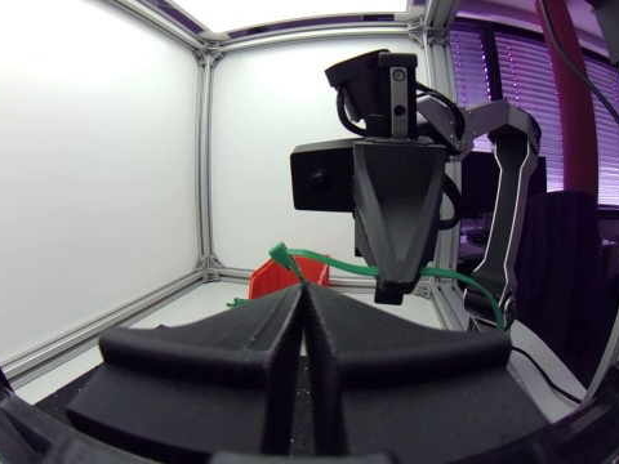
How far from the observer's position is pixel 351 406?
3.5cm

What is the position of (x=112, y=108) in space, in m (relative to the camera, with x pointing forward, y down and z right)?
(0.514, -0.273, -0.450)

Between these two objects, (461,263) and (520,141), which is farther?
(461,263)

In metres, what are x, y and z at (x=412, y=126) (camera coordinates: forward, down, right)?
(0.147, -0.057, 0.057)

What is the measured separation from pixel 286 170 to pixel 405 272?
0.771 metres

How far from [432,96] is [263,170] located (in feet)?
2.203

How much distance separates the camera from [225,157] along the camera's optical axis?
2.858 feet

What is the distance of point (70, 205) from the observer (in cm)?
43.8

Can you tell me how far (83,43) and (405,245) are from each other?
2.296 feet

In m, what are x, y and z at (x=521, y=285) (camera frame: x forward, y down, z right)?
(0.808, 0.200, 0.732)

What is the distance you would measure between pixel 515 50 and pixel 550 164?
1.169 meters

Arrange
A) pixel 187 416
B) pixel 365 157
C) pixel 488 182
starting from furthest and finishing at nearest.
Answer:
pixel 488 182
pixel 365 157
pixel 187 416

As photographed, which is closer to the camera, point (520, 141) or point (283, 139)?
point (520, 141)

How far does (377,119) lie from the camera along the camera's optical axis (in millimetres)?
155

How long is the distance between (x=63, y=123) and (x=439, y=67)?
92.7 cm

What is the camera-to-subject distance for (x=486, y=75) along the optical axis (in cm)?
199.1

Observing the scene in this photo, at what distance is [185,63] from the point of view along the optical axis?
2.426ft

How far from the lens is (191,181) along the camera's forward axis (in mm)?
858

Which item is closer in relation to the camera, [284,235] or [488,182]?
[284,235]

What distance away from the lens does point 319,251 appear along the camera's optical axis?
86.2 centimetres

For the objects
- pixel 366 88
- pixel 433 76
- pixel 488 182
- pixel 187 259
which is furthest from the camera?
pixel 488 182

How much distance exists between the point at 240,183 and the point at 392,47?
2.049ft

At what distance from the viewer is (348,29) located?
69.2 cm
